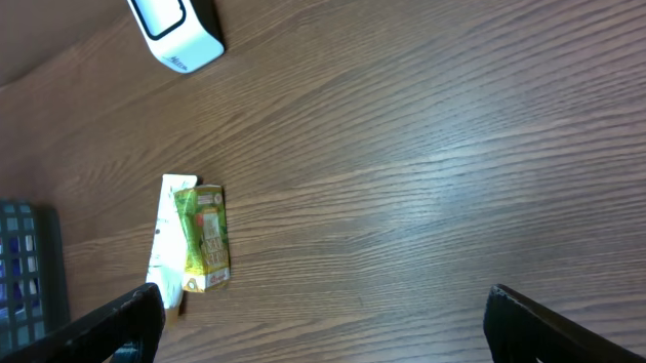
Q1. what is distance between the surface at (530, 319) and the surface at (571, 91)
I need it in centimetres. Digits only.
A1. 32.2

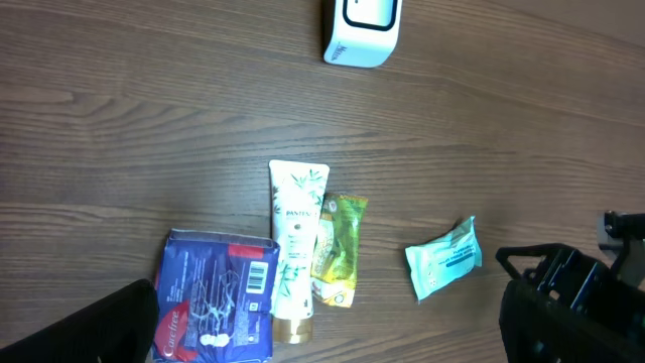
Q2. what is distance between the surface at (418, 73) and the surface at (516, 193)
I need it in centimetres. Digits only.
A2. 26.0

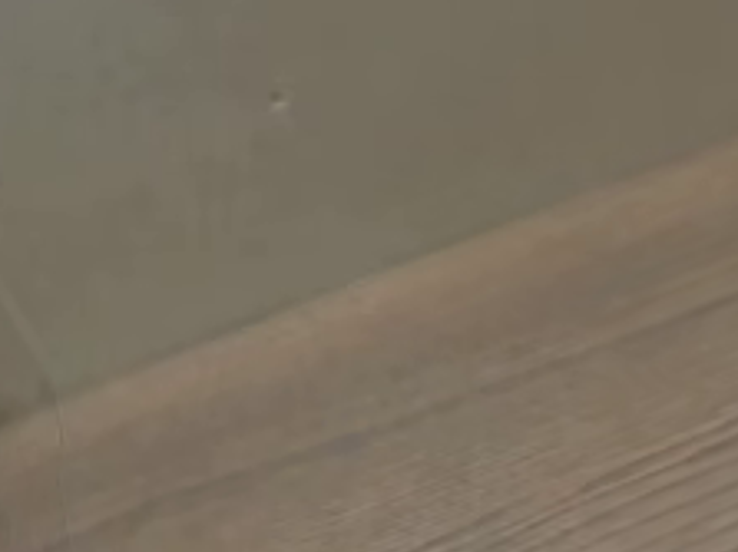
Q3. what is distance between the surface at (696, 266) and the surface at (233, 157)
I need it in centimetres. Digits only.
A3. 26.1

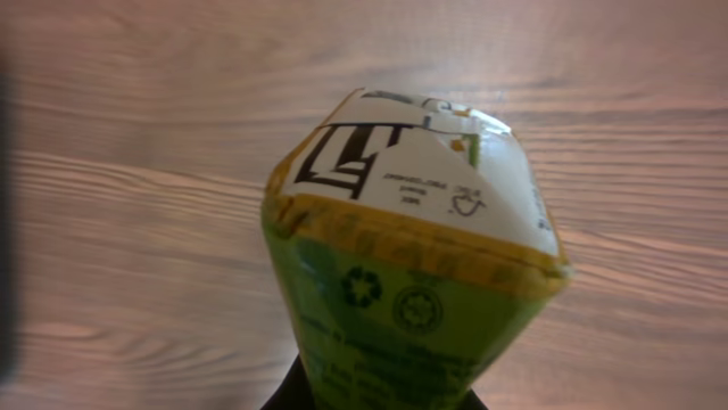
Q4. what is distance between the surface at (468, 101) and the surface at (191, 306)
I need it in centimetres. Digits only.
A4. 31.2

